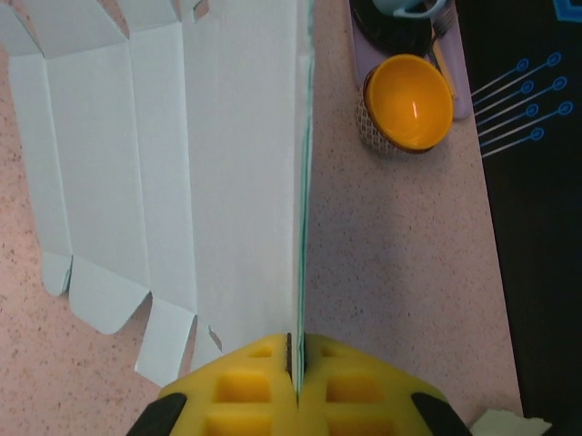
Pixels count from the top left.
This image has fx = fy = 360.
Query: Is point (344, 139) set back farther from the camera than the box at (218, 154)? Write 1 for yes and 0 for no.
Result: 1
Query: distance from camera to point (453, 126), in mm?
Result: 549 mm
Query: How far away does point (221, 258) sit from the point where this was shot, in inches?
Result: 6.4 in
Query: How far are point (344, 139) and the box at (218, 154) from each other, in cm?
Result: 32.5 cm
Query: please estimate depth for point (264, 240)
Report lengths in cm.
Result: 12.7 cm
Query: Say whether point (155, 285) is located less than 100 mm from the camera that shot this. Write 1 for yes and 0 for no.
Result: 0
